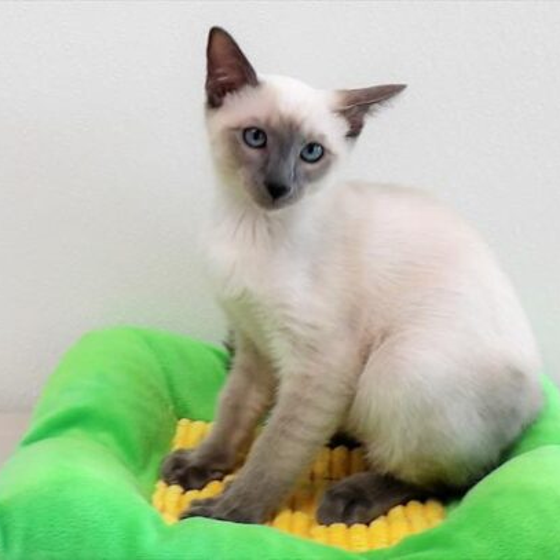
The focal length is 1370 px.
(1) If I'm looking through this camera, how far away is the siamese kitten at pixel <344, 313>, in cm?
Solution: Estimated at 84.0 centimeters.
